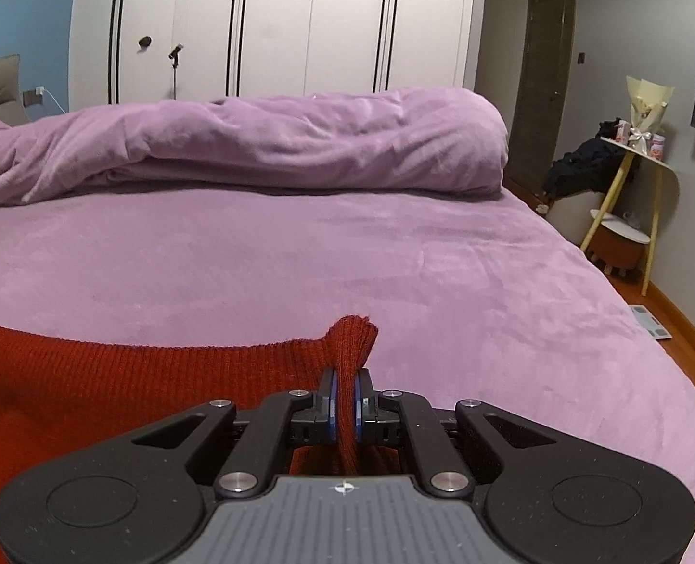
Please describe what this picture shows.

A gripper holds the edge of a red ribbed knitted fabric over a bed with purple bedding, with white cabinet doors and a small table in the background.

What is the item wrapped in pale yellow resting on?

A small table with light-coloured legs

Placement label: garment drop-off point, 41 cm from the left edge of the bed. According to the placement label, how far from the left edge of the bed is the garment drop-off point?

41 cm

At what distance from the camera does the rolled duvet @ 253,144 appear? (Unit: inches) Number only.

21.6

camera to the spot at 369,44 distance pls
(Unit: inches) Number only.

60.7

From this vantage point, how far off is the spot at 447,362? (Unit: inches) Number only.

10.0

